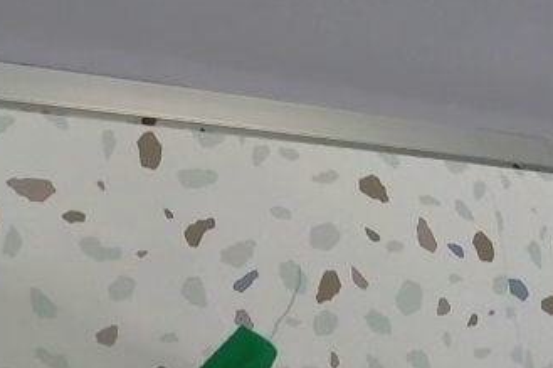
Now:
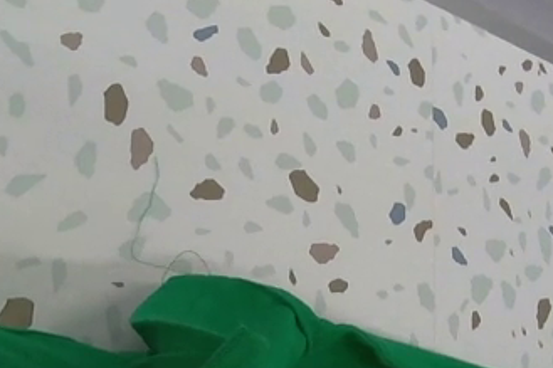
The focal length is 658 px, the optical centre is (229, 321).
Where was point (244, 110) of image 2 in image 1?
[299, 351]
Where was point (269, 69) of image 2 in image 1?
[320, 298]
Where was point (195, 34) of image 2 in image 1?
[235, 286]
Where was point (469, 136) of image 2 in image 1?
out of view
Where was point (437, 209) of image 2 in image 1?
out of view
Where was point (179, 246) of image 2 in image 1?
out of view
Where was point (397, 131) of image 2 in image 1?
[472, 320]
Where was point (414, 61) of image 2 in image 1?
[478, 235]
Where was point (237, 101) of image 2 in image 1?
[290, 344]
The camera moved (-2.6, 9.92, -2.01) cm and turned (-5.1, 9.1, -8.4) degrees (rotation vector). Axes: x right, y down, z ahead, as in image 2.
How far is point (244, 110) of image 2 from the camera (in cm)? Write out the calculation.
In image 1: (299, 351)
Lens distortion: small
Without the rotation = (299, 351) rotated by (5.1, -9.1, 8.4) degrees = (194, 295)
Parallax in y = 295 − 110 = 185 px
Pixels from centre = 295 − 321 = -26 px
Depth = (focal length × move down − pixels from centre × move ahead) / parallax = (658 × 9.92 − (-26) × (-2.01)) / 185 = (6527.36 − 52.26) / 185 = 6475.1 / 185 = 35.0 cm
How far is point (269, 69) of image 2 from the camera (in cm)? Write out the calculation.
In image 1: (320, 298)
Lens distortion: small
Without the rotation = (320, 298) rotated by (5.1, -9.1, 8.4) degrees = (222, 246)
Parallax in y = 246 − 69 = 177 px
Pixels from centre = 246 − 321 = -75 px
Depth = (focal length × move down − pixels from centre × move ahead) / parallax = (658 × 9.92 − (-75) × (-2.01)) / 177 = (6527.36 − 150.75) / 177 = 6376.61 / 177 = 36.0 cm
